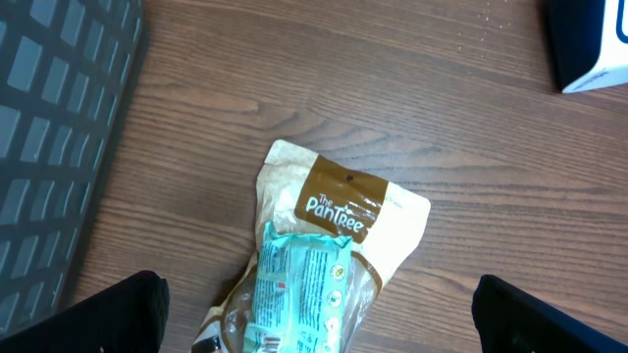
Q1. Sideways, where's the small teal packet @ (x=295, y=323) compared to the fingertips? (in inches)
A1. About 0.6 inches to the left, I think.

Q2. how far in front of the tool tip is the small teal packet, along the approach
(in inches)
A2. 4.1 inches forward.

Q3. Determine the vertical component, in the gripper camera image, of the small teal packet's offset from the gripper's pointing line. (in inches)
A3. About 5.5 inches down.

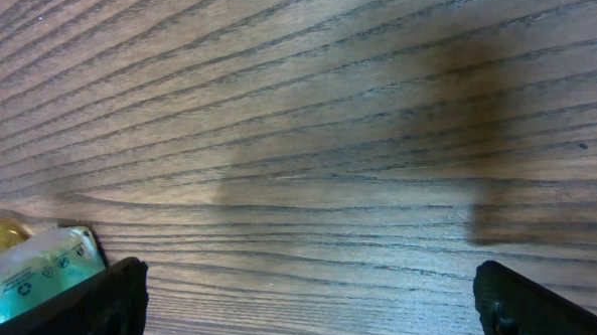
Q4. Sideways, where's the teal packet compared to the fingertips? (in inches)
A4. About 4.6 inches to the left, I think.

Q5. how far in front of the tool tip is the teal packet, along the approach
(in inches)
A5. 1.5 inches forward.

